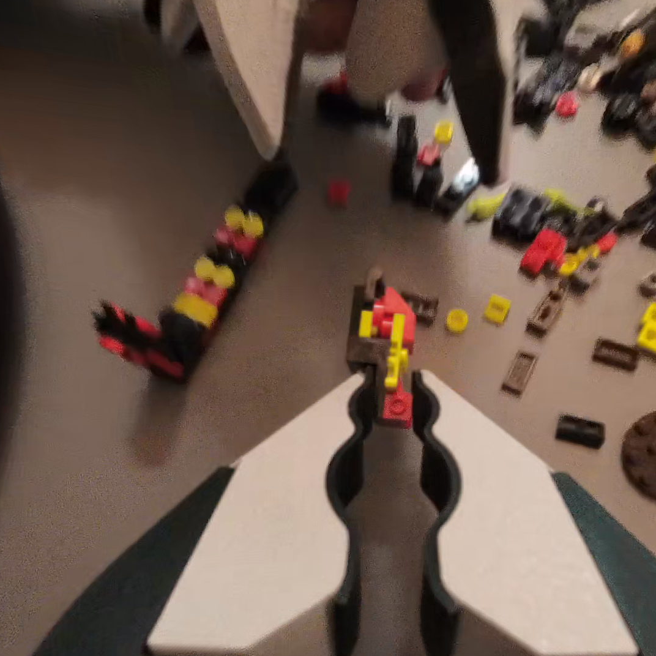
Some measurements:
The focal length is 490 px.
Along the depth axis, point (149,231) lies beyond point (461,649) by seventeen centimetres.
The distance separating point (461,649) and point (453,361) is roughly thirteen centimetres.
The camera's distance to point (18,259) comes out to twenty-four centimetres.
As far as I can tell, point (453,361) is eighteen centimetres from the camera.
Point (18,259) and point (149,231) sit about six centimetres from each other.
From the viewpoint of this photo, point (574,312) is eighteen centimetres away.
